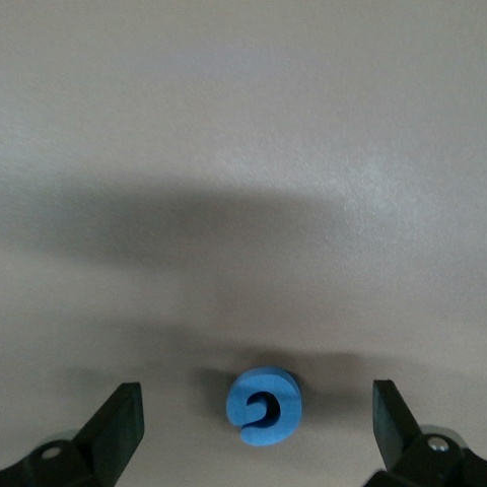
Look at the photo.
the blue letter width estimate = 3.2 cm
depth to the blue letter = 16.6 cm
